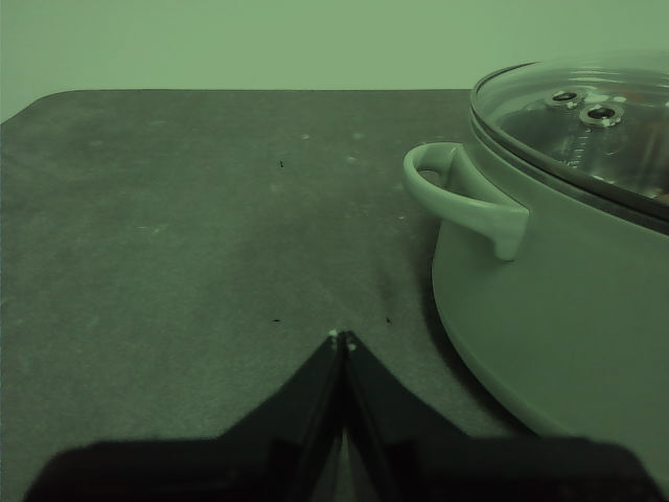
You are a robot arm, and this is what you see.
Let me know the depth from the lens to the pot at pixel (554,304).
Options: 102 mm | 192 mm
192 mm
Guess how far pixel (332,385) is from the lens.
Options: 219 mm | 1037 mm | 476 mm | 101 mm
101 mm
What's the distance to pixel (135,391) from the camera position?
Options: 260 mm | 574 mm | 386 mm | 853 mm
260 mm
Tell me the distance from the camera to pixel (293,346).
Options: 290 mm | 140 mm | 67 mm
290 mm
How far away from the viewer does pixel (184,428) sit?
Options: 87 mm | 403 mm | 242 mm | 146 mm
242 mm
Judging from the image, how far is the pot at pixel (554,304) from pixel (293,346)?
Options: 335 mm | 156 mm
156 mm
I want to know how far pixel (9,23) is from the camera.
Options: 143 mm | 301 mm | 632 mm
632 mm
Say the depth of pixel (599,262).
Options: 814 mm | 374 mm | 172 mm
172 mm
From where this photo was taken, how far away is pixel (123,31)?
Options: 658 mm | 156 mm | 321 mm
658 mm
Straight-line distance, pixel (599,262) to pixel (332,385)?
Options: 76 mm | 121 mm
121 mm
